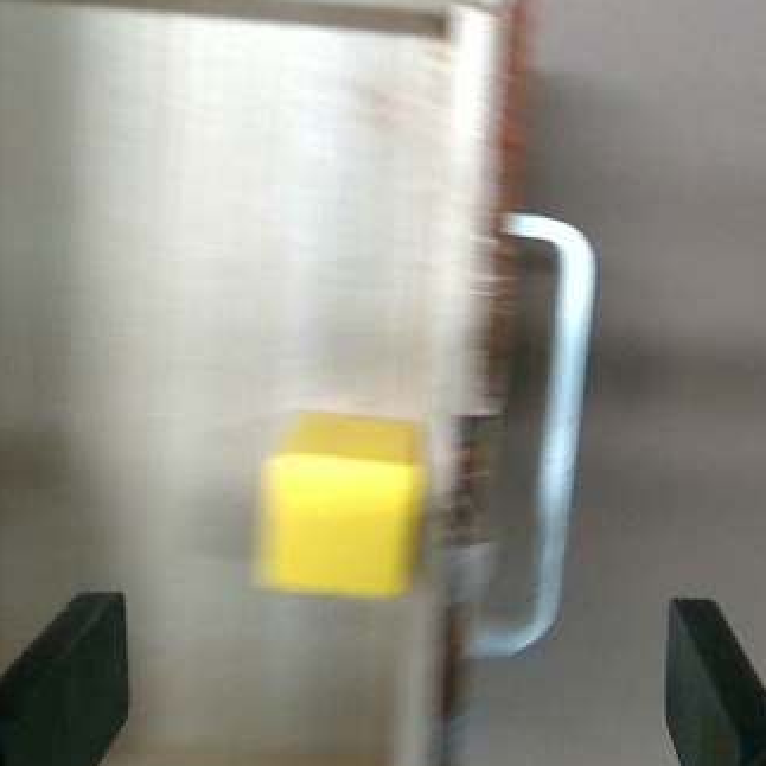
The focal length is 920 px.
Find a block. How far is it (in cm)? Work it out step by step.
Pixel: (342, 484)
Endpoints: (333, 594), (349, 415)
Apparent span = sqrt((349 - 333)^2 + (594 - 415)^2) = 180 px
True span: about 6.6 cm
Depth = focal length * true span / apparent span = 920 * 6.6 / 180 = 33.7 cm
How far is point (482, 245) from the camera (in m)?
0.294
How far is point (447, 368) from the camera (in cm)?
32.0
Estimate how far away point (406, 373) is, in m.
0.358
